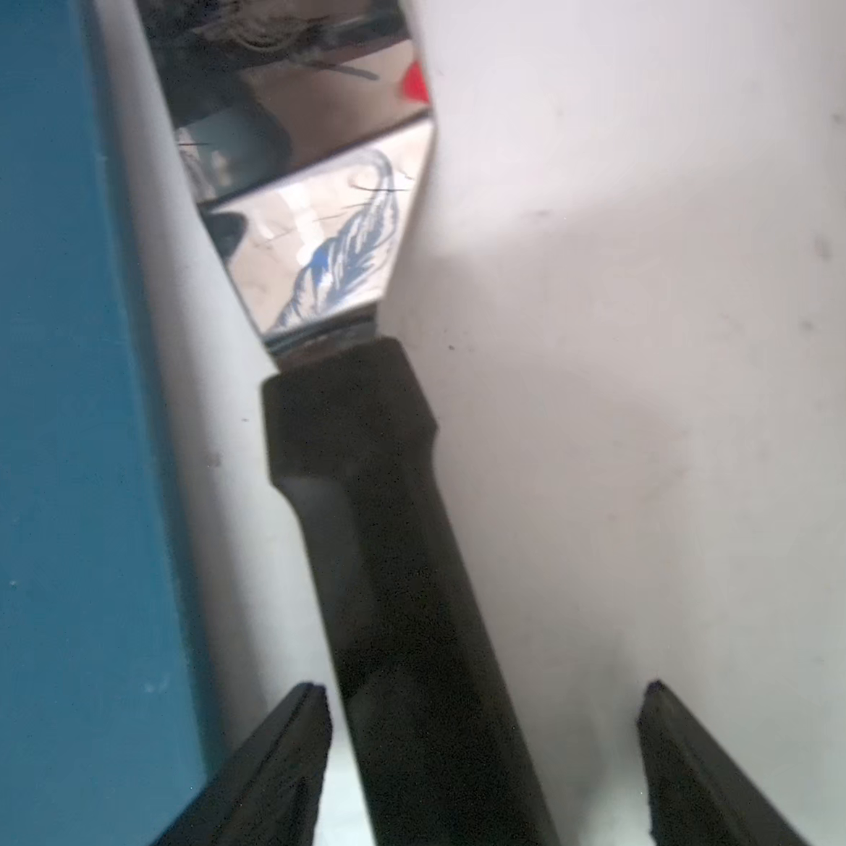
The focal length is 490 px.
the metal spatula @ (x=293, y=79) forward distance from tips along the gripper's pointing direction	6.8 centimetres.
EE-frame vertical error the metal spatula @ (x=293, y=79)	10.4 centimetres up.
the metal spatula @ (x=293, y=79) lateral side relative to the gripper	Left.
